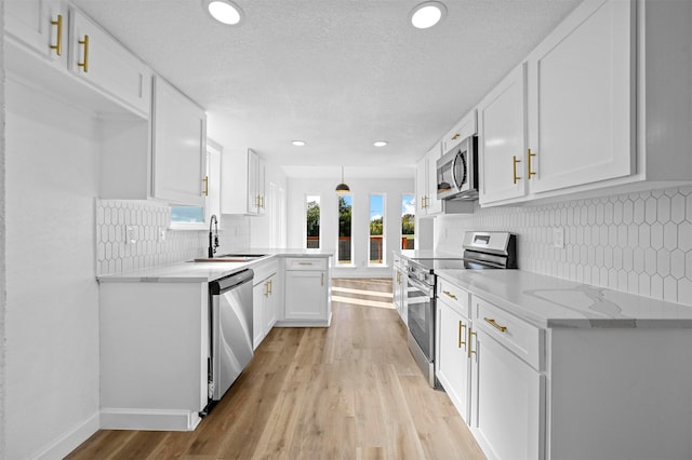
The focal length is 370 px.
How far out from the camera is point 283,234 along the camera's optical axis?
25.9 ft

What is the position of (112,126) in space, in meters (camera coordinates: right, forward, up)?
(-1.38, 2.17, 0.61)

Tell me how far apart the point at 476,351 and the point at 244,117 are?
8.26 feet

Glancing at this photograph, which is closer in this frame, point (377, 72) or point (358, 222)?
point (377, 72)

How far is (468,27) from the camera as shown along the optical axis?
1.75 metres

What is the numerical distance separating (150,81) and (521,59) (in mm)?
2154

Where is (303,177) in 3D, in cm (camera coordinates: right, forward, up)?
(-97, 834, 119)

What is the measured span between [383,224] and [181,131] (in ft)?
20.4

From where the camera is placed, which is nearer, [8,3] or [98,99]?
[8,3]

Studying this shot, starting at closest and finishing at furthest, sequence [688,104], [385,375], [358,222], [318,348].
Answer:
[688,104] → [385,375] → [318,348] → [358,222]

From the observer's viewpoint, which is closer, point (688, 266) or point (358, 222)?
point (688, 266)

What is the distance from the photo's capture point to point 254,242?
17.9 feet

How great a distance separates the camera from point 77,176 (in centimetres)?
198

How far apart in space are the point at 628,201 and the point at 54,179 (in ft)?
9.00

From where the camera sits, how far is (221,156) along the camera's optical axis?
13.6ft

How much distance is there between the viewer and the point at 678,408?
3.93 ft

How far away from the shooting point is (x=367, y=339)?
3805mm

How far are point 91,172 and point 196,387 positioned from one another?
1.38 meters

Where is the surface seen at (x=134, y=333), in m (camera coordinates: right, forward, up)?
(-1.23, 2.14, -0.60)

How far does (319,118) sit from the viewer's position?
3135 millimetres

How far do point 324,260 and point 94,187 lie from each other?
8.30ft

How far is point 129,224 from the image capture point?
2430mm

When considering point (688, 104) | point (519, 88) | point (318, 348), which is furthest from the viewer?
point (318, 348)
